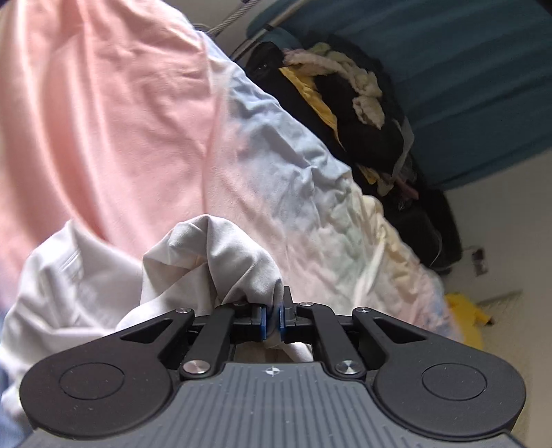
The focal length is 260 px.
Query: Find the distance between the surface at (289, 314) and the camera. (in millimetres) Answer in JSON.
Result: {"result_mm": 104}
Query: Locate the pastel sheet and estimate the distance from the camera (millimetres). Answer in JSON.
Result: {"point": [283, 165], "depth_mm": 303}
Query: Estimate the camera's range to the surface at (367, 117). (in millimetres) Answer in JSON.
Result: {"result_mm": 936}
